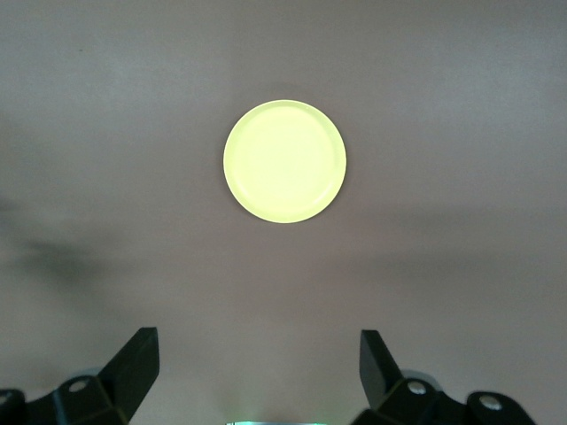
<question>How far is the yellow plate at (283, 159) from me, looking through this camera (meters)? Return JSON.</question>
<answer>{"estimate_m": 0.530}</answer>
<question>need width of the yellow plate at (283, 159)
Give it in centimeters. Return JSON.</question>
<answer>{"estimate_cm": 18.6}</answer>
